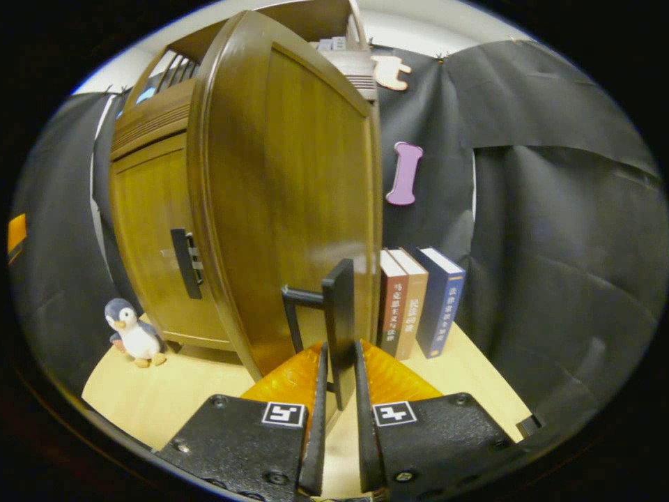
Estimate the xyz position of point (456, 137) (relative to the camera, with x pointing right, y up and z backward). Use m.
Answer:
(0.647, 0.693, -0.920)

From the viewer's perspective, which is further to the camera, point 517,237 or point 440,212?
point 440,212

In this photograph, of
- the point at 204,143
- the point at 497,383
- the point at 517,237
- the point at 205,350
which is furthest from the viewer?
the point at 517,237

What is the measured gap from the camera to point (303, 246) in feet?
0.566

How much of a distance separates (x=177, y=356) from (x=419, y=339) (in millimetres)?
741

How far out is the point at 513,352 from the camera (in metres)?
0.640

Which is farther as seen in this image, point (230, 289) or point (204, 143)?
point (230, 289)

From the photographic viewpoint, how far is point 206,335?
434 millimetres

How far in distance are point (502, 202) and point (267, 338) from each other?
1.053 meters

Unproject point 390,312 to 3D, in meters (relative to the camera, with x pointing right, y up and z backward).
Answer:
(0.116, -0.143, -0.437)

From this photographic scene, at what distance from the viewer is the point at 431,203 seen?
104.5 centimetres

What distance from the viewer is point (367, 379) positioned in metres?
0.091

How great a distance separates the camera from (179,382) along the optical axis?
0.390 m

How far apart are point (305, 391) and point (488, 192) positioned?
1.144 metres

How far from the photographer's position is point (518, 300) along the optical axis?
0.677 metres

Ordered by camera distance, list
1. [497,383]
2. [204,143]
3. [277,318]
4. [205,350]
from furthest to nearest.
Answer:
1. [205,350]
2. [497,383]
3. [277,318]
4. [204,143]

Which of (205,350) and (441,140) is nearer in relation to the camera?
(205,350)

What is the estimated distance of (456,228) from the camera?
109.4cm

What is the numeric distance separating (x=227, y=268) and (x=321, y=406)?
8.7 cm

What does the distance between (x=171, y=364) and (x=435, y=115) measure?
63.24 inches

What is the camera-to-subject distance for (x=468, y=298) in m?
1.097

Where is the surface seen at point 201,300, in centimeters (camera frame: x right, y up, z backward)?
(-27.4, -11.2, -39.0)

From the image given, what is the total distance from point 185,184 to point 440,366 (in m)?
0.747
